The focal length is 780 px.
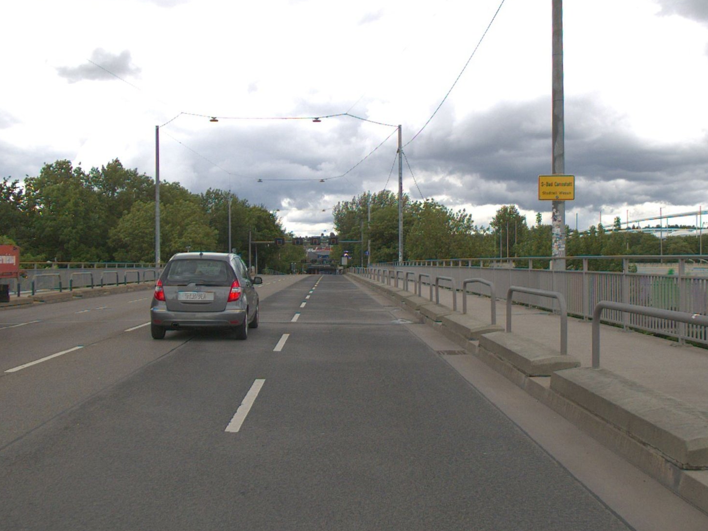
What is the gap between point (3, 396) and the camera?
8.25 metres

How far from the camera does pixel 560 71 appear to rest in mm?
19796

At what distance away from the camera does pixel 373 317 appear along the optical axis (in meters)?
20.1

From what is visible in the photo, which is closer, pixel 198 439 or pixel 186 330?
pixel 198 439

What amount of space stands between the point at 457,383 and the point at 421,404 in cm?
152

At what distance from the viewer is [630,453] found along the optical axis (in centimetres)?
614

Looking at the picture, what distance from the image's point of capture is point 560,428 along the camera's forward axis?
7.04 metres

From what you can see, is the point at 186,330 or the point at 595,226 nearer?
the point at 186,330

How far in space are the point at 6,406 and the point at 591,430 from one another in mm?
5666

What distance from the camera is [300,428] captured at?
6.99 m

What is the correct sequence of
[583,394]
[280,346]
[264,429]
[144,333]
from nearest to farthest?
[264,429], [583,394], [280,346], [144,333]

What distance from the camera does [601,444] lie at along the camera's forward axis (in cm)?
643

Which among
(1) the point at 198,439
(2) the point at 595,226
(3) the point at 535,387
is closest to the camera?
(1) the point at 198,439

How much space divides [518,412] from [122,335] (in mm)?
9054

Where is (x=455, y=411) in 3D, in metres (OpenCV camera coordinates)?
(1.02, 1.39, 7.87)

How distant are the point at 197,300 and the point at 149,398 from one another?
523 cm

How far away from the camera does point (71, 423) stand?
7046 millimetres

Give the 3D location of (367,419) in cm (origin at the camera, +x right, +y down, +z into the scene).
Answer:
(13, 139, 746)

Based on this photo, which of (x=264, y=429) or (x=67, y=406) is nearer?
(x=264, y=429)

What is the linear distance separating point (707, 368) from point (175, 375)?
646 centimetres

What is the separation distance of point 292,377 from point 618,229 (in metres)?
56.8

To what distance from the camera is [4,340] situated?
566 inches

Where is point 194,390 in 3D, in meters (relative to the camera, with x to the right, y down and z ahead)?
(-1.78, 1.34, 8.79)
